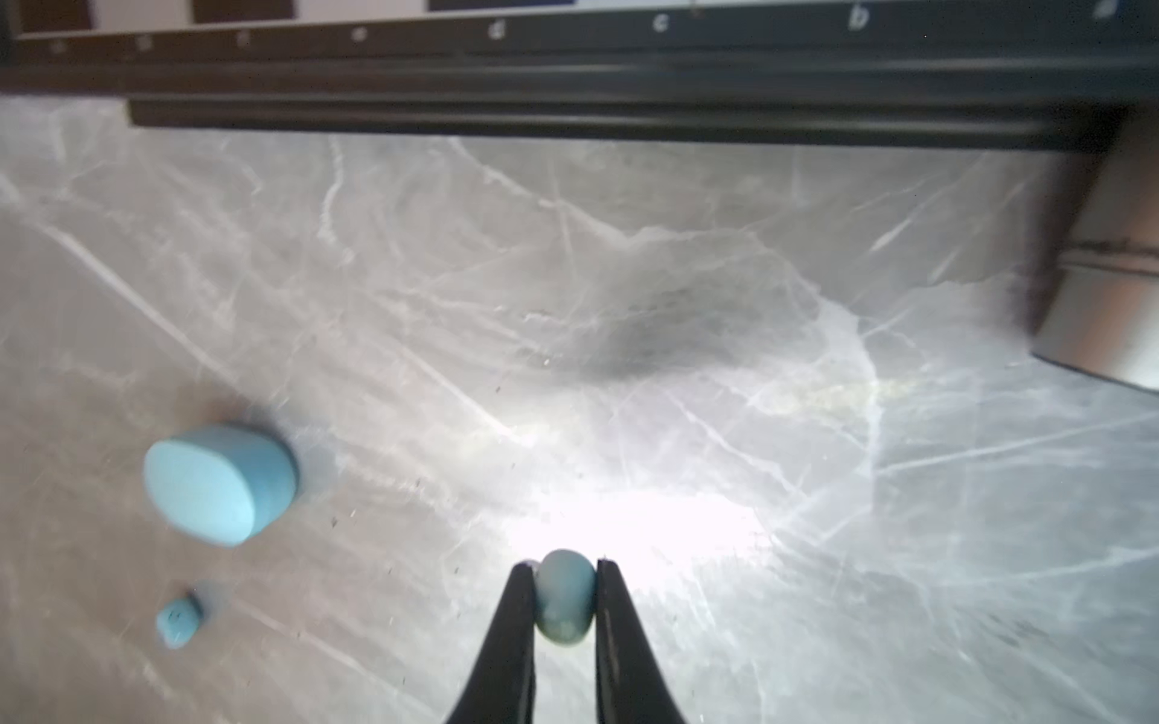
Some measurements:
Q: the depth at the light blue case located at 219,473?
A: 0.162 m
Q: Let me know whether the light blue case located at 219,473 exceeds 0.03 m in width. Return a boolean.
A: True
